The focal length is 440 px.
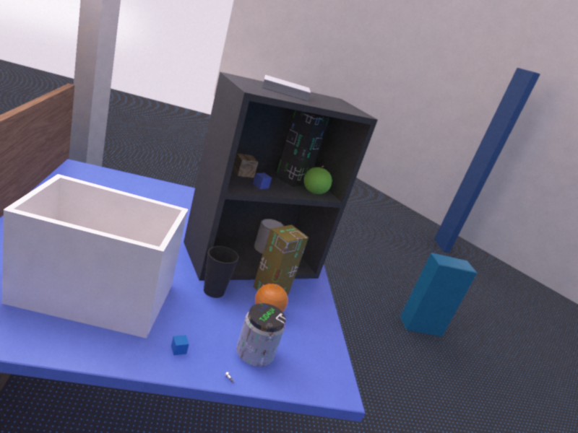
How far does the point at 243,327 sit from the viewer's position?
0.939 meters

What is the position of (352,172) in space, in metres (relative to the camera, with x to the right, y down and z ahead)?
(0.174, -0.119, 1.198)

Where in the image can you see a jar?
[261,334]

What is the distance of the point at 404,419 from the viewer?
1838mm

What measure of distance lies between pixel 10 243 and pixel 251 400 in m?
0.560

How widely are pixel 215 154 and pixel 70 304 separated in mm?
474

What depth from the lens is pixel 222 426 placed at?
156.2 centimetres

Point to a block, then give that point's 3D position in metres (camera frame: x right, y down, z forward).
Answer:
(180, 345), at (-0.224, 0.265, 0.906)

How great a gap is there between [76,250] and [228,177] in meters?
0.368

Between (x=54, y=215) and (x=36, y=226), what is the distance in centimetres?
19.7

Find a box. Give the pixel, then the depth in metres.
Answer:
(286, 88), 1.075 metres

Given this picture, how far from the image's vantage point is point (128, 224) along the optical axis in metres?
1.034

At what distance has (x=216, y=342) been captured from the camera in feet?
3.219

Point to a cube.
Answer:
[261, 180]

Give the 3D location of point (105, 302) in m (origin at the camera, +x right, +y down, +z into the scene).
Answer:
(-0.373, 0.174, 0.897)

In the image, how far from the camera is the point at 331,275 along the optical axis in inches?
107.42

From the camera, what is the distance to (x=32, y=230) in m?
0.833

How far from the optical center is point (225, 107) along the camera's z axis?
106.2cm

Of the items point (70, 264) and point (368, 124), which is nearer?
point (70, 264)

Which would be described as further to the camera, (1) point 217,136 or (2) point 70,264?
(1) point 217,136

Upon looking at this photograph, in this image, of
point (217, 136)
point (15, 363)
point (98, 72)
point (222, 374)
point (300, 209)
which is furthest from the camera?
point (98, 72)
